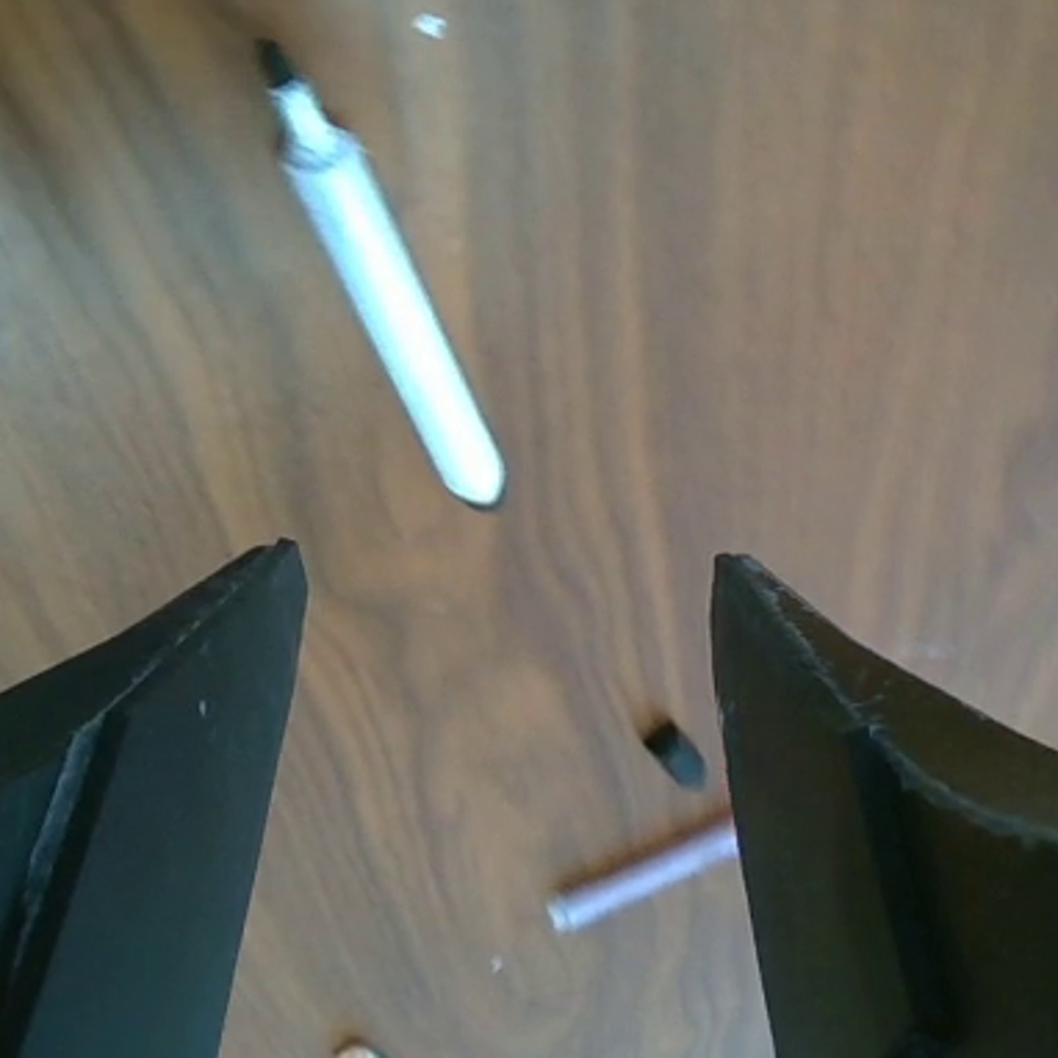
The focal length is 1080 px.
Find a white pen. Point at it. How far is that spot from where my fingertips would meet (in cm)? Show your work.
Where the fingertips would meet: pixel (500, 580), depth ≈ 14.8 cm
White pen: pixel (330, 173), depth ≈ 17.9 cm
Forward = object depth - fingertip depth = 17.9 - 14.8 = 3.1 cm
Right of the fingertips ≈ -3.0 cm
Down from the fingertips ≈ -6.2 cm
Straight-line distance = √(forward² + right² + down²) = √(3.1² + (-3.0)² + (-6.2)²) = 7.6 cm
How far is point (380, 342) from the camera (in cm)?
20.6
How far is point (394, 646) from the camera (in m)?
0.268
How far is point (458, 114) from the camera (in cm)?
19.1
